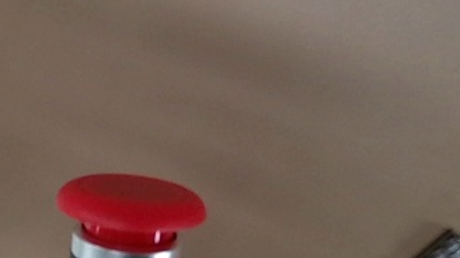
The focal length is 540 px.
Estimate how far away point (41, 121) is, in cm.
56.6
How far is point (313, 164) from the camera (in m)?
0.52
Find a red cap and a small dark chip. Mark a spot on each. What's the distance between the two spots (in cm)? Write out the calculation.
Red cap: at (135, 213), depth: about 13.6 cm
Small dark chip: at (446, 255), depth: about 50.2 cm
Offset across the image: about 29.3 cm
Depth offset = 50.2 - 13.6 = 36.6 cm
Straight-line distance = sqrt(offset across the image^2 + depth offset^2) = sqrt(29.3^2 + 36.6^2) = 46.9 cm
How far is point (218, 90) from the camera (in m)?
0.52
